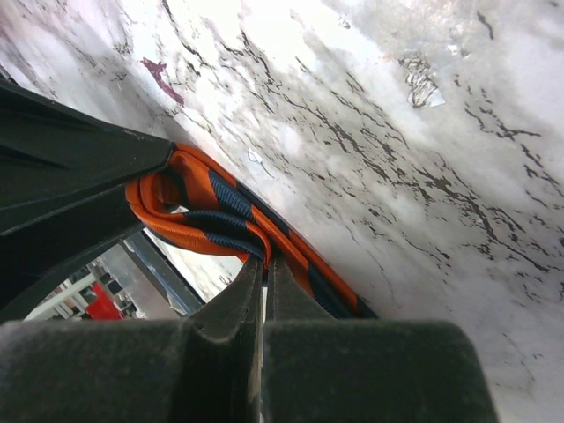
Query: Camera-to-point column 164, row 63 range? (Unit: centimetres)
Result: 13.5
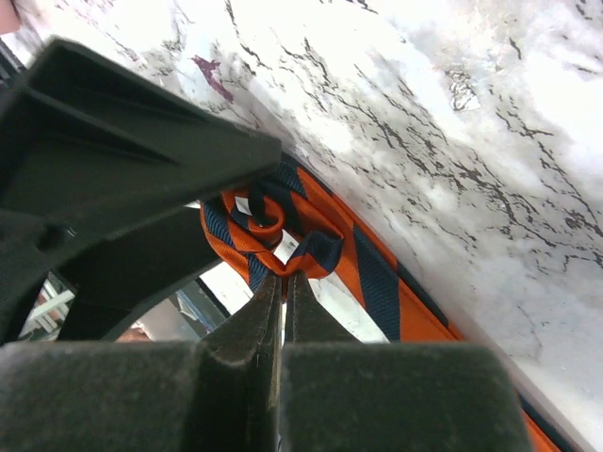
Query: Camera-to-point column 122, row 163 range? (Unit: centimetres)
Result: 11.8
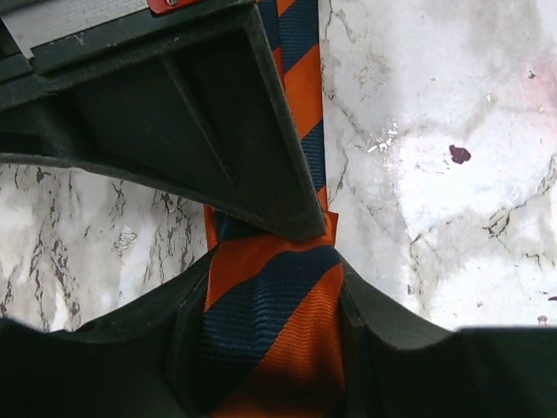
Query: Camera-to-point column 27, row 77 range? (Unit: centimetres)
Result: 9.0
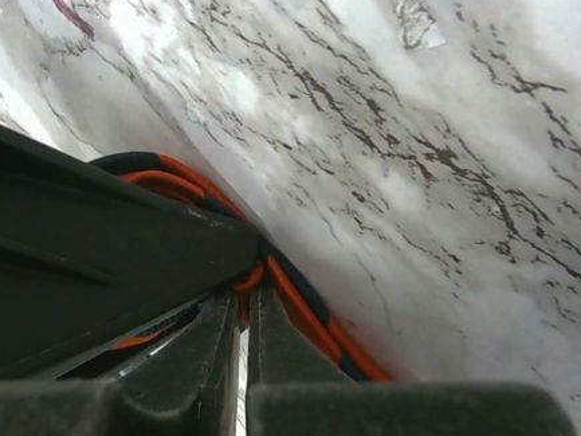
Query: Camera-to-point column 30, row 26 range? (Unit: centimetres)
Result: 17.0
